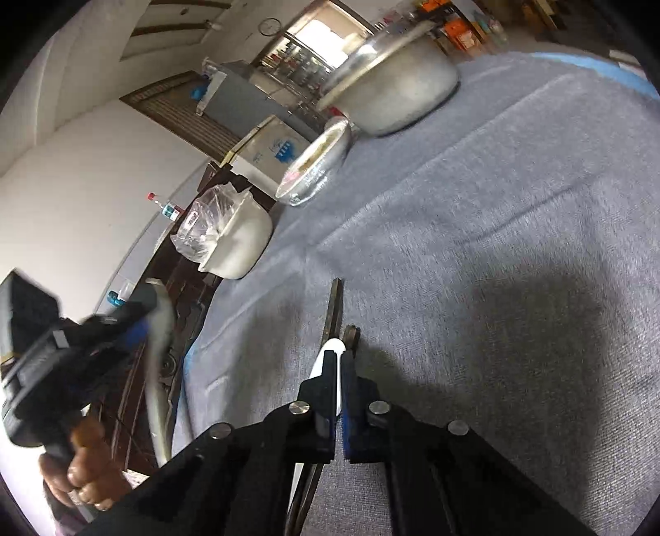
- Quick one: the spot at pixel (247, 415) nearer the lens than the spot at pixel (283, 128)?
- yes
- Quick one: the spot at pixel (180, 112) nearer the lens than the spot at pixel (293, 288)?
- no
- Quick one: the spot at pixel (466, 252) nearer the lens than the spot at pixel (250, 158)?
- yes
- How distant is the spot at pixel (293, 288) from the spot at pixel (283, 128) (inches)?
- My estimate is 95 inches.
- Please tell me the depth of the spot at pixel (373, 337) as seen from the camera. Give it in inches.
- It's roughly 6 inches from the lens.
